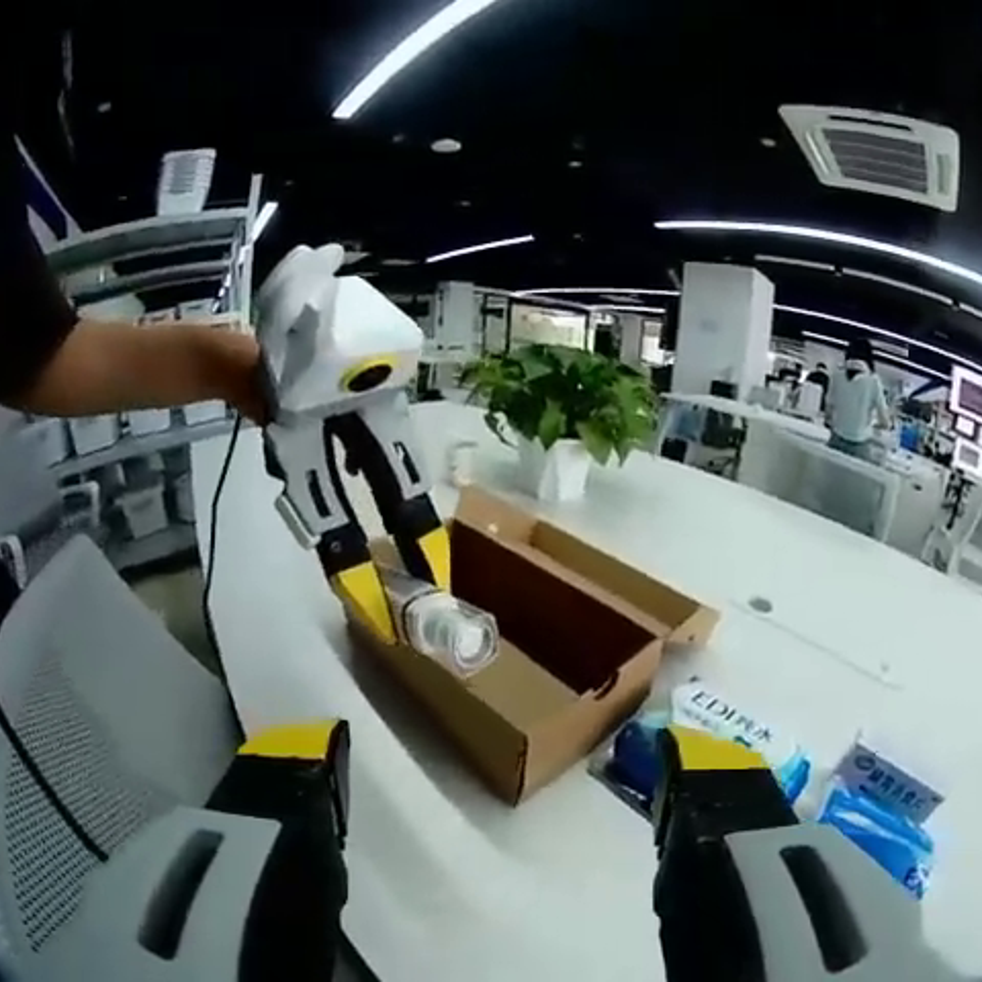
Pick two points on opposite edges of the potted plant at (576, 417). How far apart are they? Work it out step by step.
Real size ≈ 24.4 cm
Edge pixels: (532, 347), (605, 463)
Size in the image = √((605 − 532)² + (463 − 347)²) = 137 px
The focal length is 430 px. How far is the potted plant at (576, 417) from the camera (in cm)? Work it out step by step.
Distance from the camera = focal length × real size ÷ size in the image = 430 × 24.4 ÷ 137 = 76.6 cm
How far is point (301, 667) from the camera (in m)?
0.384
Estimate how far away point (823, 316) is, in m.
4.346
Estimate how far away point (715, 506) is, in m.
0.878
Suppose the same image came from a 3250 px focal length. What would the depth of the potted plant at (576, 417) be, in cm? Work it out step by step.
Distance from the camera = focal length × real size ÷ size in the image = 3250 × 24.4 ÷ 137 = 578.8 cm
